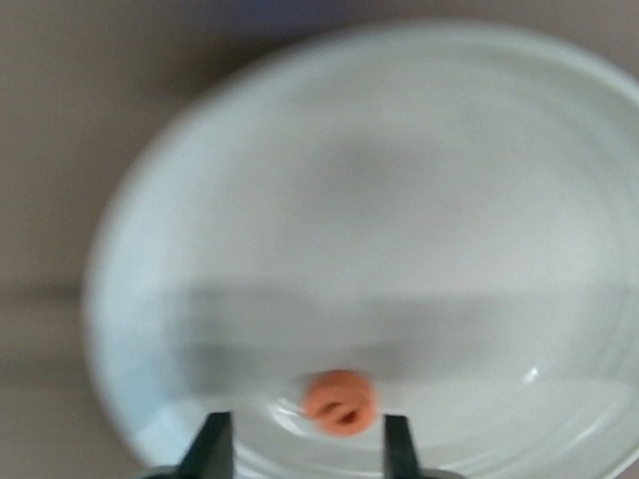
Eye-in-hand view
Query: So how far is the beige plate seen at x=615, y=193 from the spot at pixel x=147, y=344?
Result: They're about 15.5 cm apart.
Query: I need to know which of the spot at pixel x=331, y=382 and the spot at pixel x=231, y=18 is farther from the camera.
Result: I'd go with the spot at pixel x=331, y=382.
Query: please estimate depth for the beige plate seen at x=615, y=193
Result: Its depth is about 15.7 cm.
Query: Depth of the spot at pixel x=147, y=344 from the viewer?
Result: It's 17.4 cm away.
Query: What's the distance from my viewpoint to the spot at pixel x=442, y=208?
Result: I'd say 16.4 cm.
